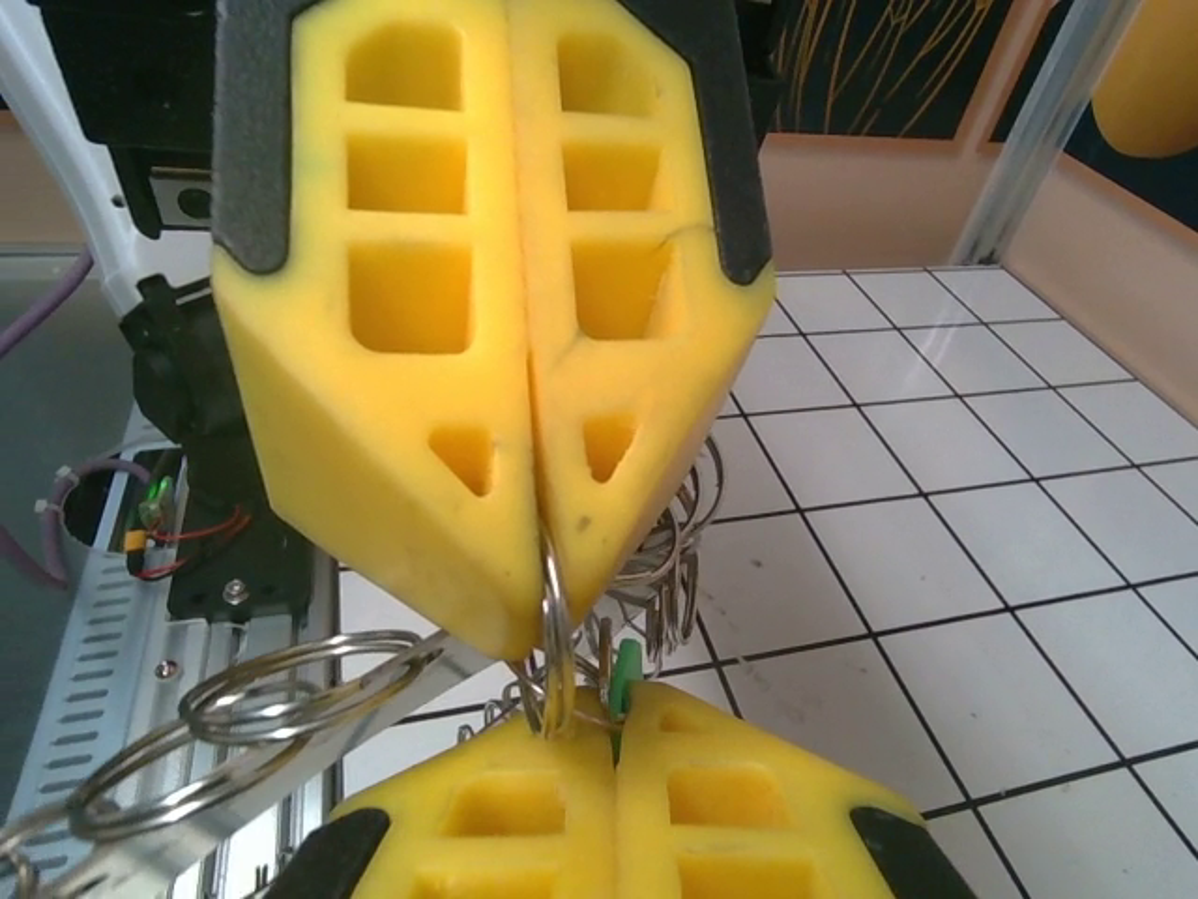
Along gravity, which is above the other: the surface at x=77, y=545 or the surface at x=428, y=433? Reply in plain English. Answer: Of the surface at x=77, y=545 and the surface at x=428, y=433, the surface at x=428, y=433 is higher.
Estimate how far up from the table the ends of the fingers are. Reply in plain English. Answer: To bring its tips level with the table, the hand must descend 10.5 in.
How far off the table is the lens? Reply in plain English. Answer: The camera is 14.0 in above the table.
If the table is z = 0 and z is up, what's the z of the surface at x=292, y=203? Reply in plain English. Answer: The surface at x=292, y=203 is 12.8 in above the table.
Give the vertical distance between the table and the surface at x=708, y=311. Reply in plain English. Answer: Relative to the table, the height of the surface at x=708, y=311 is 12.5 in.
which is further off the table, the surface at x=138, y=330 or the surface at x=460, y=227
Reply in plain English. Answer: Of the surface at x=138, y=330 and the surface at x=460, y=227, the surface at x=460, y=227 is higher.
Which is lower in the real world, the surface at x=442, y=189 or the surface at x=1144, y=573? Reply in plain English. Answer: The one that's lower is the surface at x=1144, y=573.
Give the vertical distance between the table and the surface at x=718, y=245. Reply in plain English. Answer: Relative to the table, the height of the surface at x=718, y=245 is 12.7 in.
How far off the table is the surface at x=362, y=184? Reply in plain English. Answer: The surface at x=362, y=184 is 12.7 in above the table.
